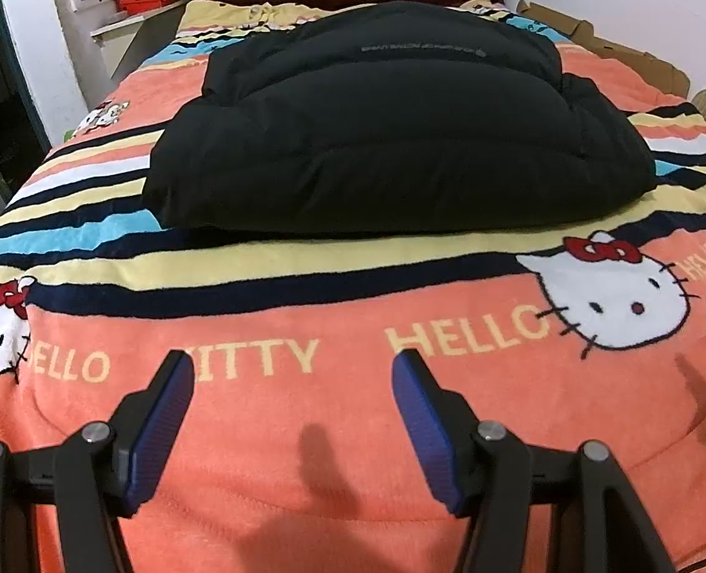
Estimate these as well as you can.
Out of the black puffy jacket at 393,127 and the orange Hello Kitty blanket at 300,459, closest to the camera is the orange Hello Kitty blanket.
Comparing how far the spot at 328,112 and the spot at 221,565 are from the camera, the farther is the spot at 328,112.
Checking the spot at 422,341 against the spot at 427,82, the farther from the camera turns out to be the spot at 427,82.
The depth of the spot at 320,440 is 187 millimetres.
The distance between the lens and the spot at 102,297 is 264 millimetres.
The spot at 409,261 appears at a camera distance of 300 millimetres.
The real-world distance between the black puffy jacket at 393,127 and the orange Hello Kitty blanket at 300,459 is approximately 233 millimetres.
